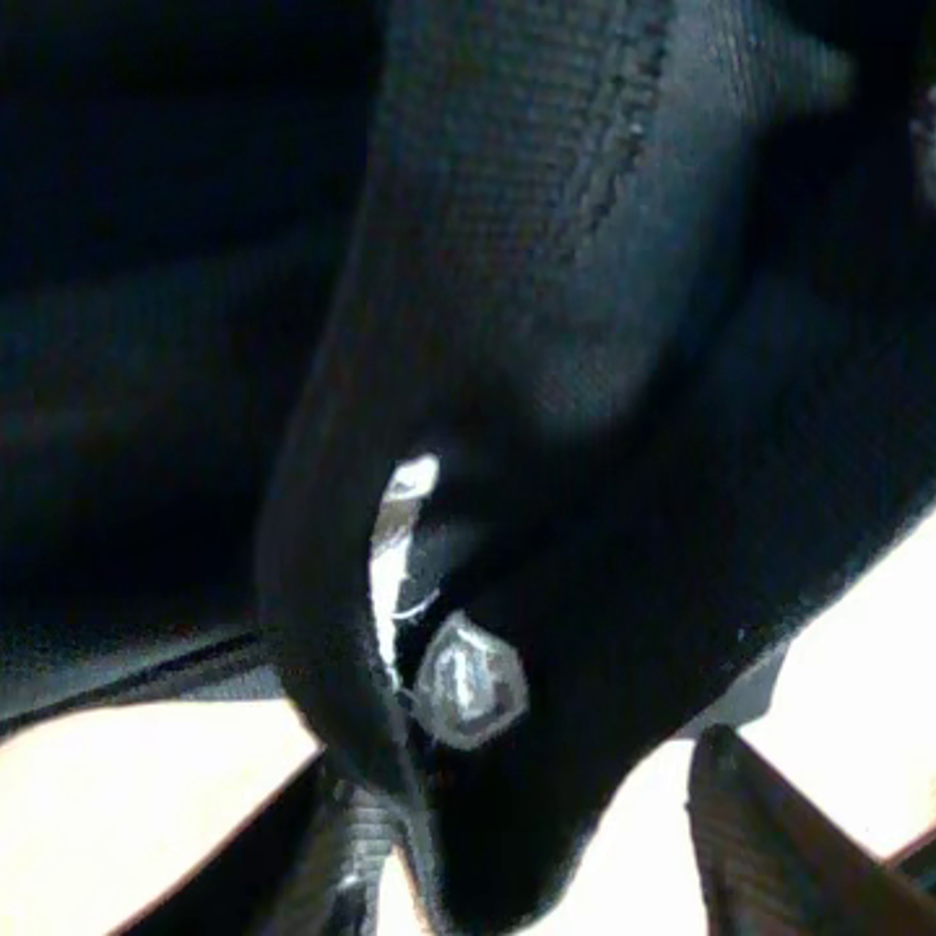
**what correction lines the end effector up with the black garment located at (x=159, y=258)? horizontal and vertical
Answer in a sentence.**
To point right at the black garment, I need to shift 4.0 centimetres left and 5.3 centimetres up.

**How far past the fingertips, in the pointing direction, is the black garment? Answer in a sentence.**
The along-axis distance from the fingertips to the black garment works out to 2.1 centimetres.

